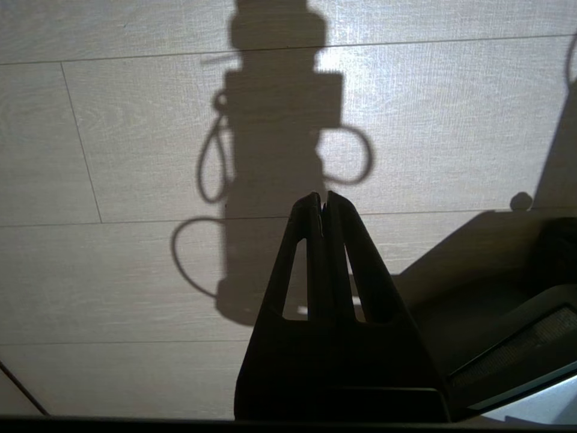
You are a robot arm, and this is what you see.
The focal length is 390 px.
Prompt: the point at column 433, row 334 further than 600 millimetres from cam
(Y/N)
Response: N

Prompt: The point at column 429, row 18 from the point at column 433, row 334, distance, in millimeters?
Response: Around 339 millimetres, point to point.

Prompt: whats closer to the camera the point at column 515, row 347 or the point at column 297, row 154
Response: Looks like the point at column 515, row 347.

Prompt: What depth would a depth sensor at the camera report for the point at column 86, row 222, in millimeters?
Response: Around 506 millimetres.

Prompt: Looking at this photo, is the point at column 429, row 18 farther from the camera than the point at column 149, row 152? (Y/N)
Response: N

